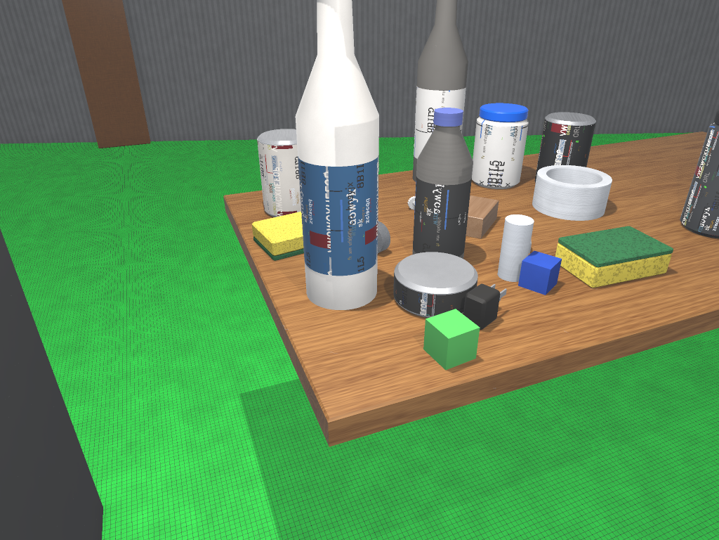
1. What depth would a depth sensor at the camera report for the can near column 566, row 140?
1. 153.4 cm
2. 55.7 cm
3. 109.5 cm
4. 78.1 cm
4
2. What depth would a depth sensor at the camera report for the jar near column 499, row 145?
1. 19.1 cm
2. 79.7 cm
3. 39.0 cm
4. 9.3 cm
2
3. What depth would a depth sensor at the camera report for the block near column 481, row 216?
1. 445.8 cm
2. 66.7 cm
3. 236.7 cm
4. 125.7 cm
2
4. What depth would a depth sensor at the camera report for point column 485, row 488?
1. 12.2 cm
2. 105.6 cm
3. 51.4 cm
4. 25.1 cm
2
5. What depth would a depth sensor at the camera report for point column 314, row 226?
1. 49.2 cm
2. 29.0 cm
1
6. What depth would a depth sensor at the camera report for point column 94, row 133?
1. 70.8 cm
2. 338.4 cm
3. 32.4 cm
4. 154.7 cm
2
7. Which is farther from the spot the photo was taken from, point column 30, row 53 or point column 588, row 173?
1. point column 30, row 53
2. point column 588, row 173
1
